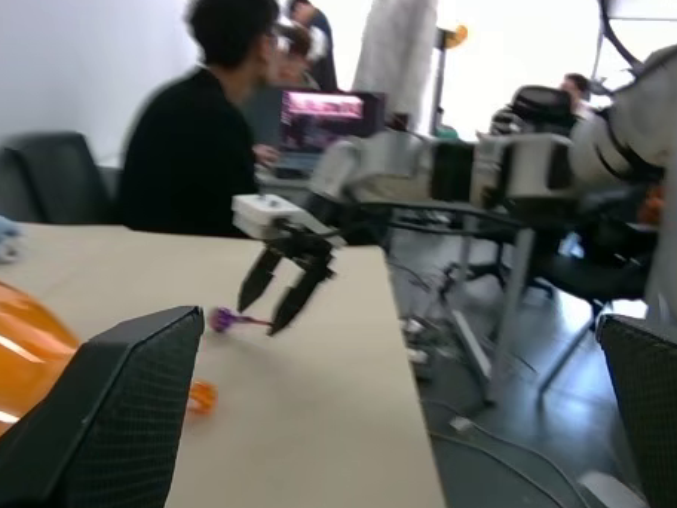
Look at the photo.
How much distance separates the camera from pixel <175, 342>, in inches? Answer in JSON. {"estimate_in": 3.6}
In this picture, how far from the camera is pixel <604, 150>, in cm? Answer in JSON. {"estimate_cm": 40.8}
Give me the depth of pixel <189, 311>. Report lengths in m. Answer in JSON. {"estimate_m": 0.100}
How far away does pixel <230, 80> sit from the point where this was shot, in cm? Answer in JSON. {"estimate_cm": 116.8}
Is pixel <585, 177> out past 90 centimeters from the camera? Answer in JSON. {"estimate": false}
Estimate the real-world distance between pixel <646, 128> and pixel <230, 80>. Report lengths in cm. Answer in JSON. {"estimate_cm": 93.0}
